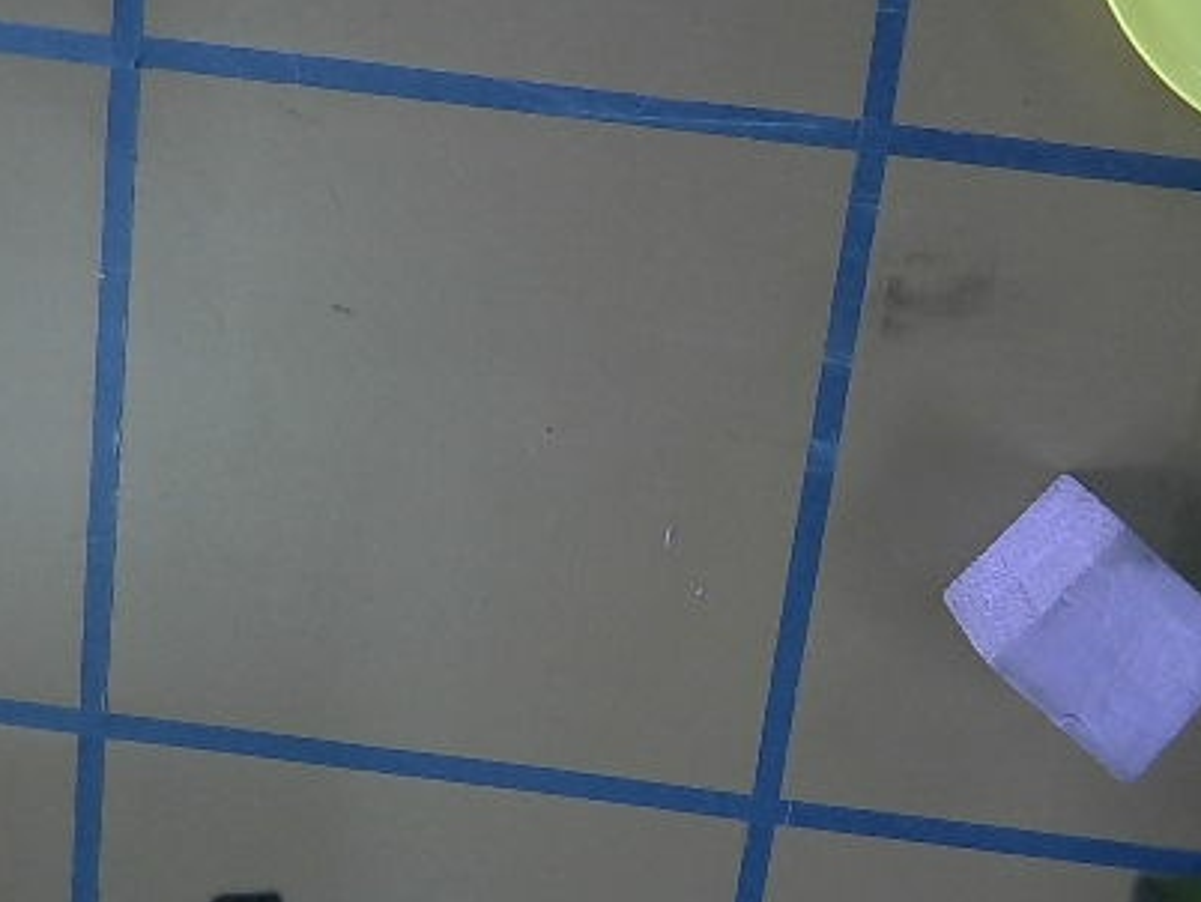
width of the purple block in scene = 79 millimeters
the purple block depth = 414 millimeters
